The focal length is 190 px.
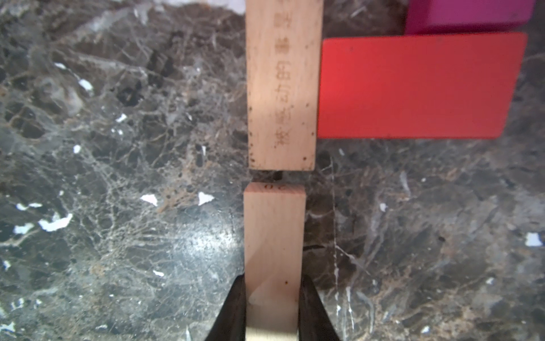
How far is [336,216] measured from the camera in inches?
3.53

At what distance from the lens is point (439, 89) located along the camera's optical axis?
62 millimetres

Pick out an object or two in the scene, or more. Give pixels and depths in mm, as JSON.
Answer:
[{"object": "held tan block", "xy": [274, 236], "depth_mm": 79}, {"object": "red block", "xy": [412, 85], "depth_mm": 62}]

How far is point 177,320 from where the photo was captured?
111 mm

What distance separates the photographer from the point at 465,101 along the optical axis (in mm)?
62

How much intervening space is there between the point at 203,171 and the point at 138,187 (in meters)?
0.035

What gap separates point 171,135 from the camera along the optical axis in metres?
0.087

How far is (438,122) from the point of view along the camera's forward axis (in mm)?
64

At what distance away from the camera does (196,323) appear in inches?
4.35

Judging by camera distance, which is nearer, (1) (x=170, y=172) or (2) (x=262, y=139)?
(2) (x=262, y=139)

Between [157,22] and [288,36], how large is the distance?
56 millimetres

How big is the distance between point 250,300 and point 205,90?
3.48 inches

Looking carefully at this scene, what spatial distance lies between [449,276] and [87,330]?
0.207 meters

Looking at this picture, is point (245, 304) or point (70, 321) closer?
point (245, 304)

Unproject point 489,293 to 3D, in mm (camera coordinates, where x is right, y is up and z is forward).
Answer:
(106, -53, 92)

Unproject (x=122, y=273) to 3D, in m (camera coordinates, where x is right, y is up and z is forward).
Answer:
(-0.082, -0.051, 0.107)

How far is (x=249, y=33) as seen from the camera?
6.3 centimetres

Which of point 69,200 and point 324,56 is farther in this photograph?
point 69,200
